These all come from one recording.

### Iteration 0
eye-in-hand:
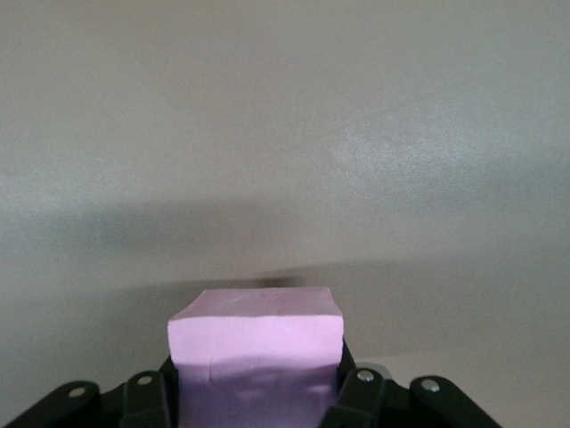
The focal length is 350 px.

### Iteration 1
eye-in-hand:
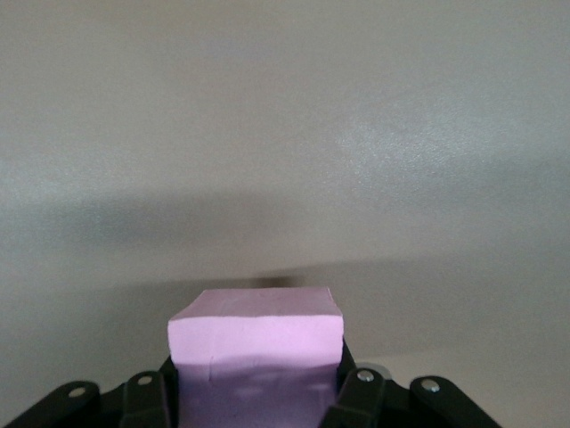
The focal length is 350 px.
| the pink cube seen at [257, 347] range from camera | 11.8 cm |
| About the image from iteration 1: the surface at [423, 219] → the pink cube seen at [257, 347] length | 14.2 cm |
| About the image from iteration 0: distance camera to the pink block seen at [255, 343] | 11.8 cm |
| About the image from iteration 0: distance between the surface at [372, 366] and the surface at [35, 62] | 27.9 cm |
